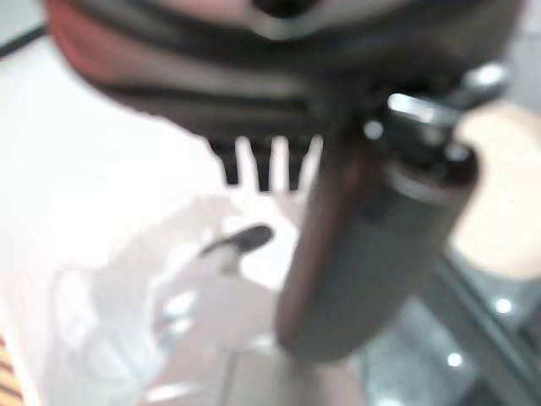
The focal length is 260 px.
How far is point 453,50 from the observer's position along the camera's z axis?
0.036 meters

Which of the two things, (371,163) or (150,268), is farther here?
(150,268)

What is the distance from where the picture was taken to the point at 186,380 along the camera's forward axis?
0.394 feet

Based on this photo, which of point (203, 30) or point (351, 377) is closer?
point (203, 30)

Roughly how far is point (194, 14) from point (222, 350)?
0.442 ft

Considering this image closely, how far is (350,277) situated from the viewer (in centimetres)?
6.1

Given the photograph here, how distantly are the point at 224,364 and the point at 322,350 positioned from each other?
6.7 cm

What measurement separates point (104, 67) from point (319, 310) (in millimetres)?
72

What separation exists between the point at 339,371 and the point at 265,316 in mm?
45

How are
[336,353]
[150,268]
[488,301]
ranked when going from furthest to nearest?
[150,268], [488,301], [336,353]

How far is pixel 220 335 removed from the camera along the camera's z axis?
0.456 feet

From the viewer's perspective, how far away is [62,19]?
41 millimetres

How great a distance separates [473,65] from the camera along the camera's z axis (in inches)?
1.49

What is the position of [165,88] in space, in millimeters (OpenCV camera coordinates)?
(-22, -23, 47)

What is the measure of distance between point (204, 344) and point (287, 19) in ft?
0.477

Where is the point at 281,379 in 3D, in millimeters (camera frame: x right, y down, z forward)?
(-1, 71, 109)

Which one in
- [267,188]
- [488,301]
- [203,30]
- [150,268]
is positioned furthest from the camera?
[150,268]

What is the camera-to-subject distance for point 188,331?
0.152 meters

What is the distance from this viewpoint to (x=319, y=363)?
3.06 inches

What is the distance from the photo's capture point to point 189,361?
0.130 m

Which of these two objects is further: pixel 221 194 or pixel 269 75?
pixel 221 194

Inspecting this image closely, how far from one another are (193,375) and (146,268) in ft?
1.710

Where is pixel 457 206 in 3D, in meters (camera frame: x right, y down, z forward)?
(0.030, -0.001, 0.043)
